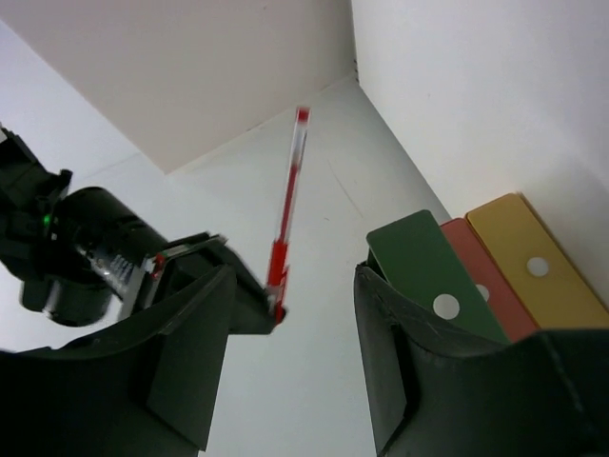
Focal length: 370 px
Is the red pen at <278, 268> less than 0.13 m away from the gripper tips or not?
(1) No
(2) Yes
-> 2
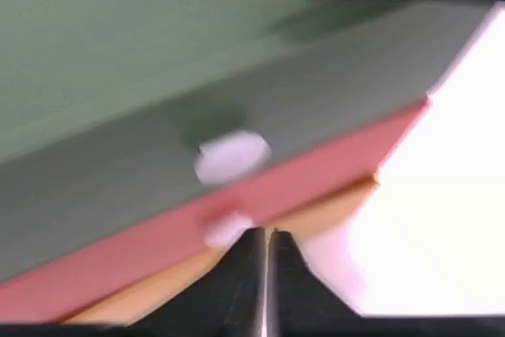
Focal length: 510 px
Is the white knob at <232, 155> less than 0.04 m away from the gripper tips or not?
(1) No
(2) Yes
-> 2
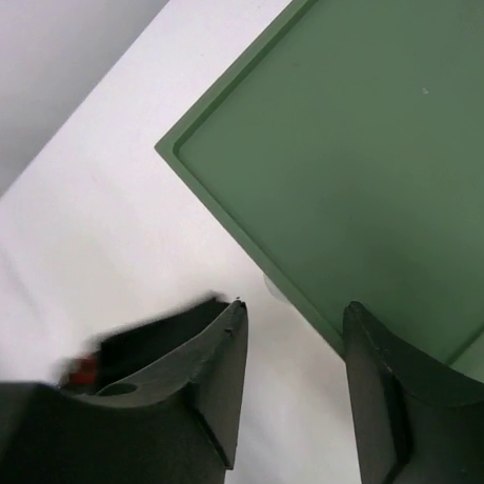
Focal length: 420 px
Is the green drawer at <414, 155> less than 0.1 m away from the gripper tips or not?
(1) No
(2) Yes
-> 2
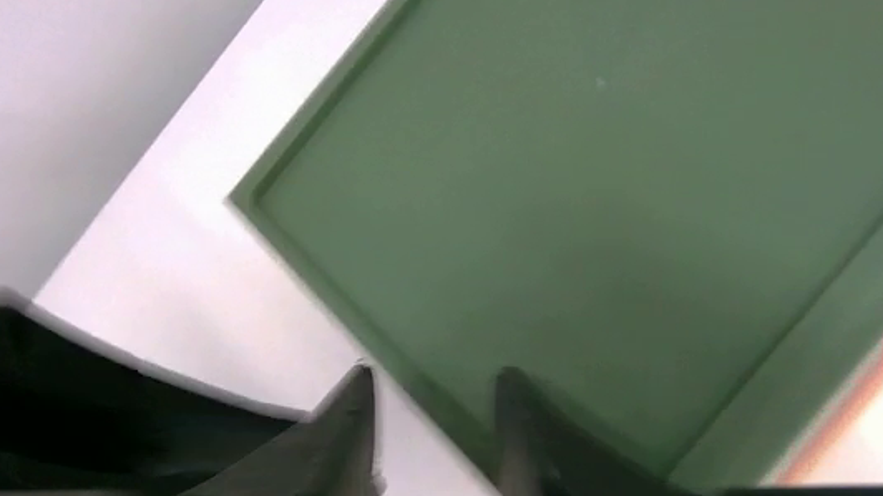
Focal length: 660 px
Is the green container at <638, 156> less than 0.042 m away from the gripper tips or not?
(1) No
(2) Yes
-> 1
